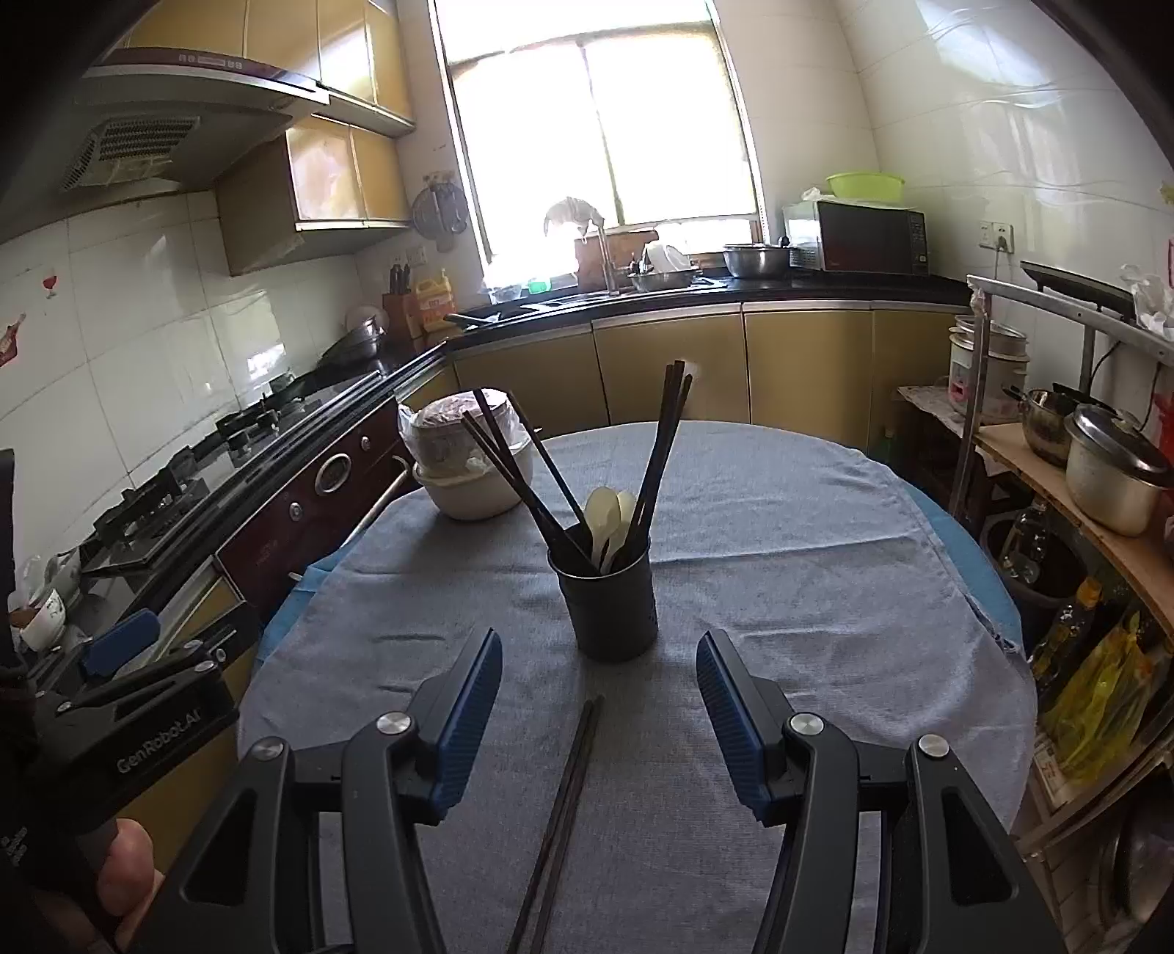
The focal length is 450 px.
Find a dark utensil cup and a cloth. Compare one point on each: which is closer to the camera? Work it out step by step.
Dark utensil cup: at (613, 610), depth ~ 34.4 cm
Cloth: at (789, 541), depth ~ 46.4 cm
Comparison: 34.4 < 46.4
Closer: dark utensil cup
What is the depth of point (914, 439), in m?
1.17
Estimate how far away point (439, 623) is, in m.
0.46
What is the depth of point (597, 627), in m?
0.36
